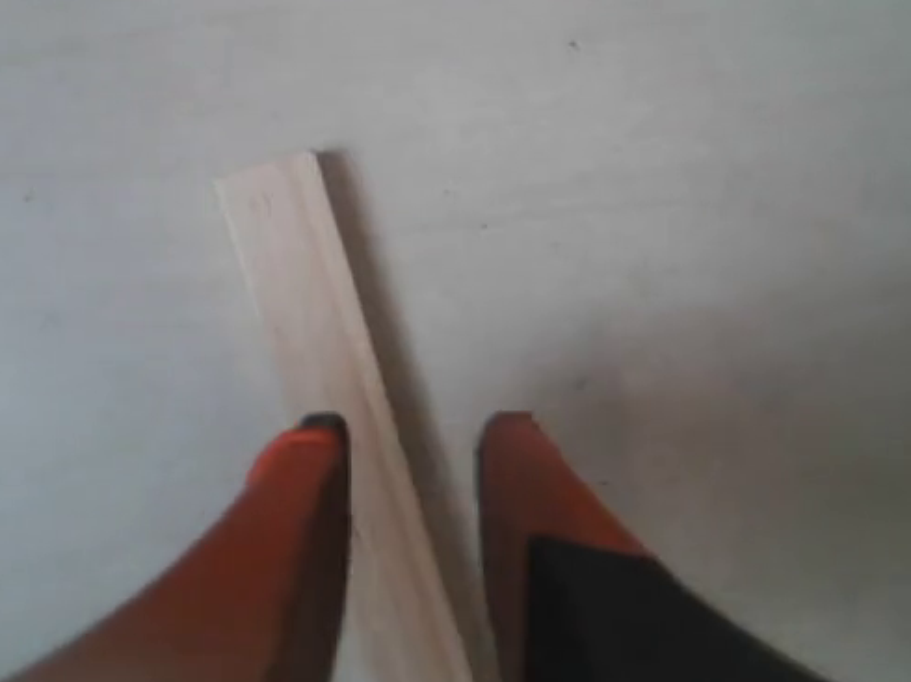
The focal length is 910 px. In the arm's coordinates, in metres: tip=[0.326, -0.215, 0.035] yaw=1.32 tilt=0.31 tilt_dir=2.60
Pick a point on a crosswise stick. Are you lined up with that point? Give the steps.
Crosswise stick: pixel (274, 203)
Going straight down, the gripper lands at: (399, 409)
Error right in the image ~ -0.021 m
Error up in the image ~ 0.035 m
Image right, in the arm's axes = (cos(yaw), sin(yaw)) = (cos(1.32), sin(1.32)) = (0.248, 0.969)
Image up, in the arm's axes = (-sin(yaw), cos(yaw)) = (-0.969, 0.248)
Move = error right * image right + error up * image up = -0.021 * (0.248, 0.969) + 0.035 * (-0.969, 0.248) = (-0.039, -0.012) m
New position = tip + move = (0.326, -0.215) + (-0.039, -0.012) = (0.287, -0.227) m
Distance to move = sqrt((-0.039)**2 + (-0.012)**2) = 0.041 m
Lined up (within 0.02 m)? 0.041 >= 0.02, so no
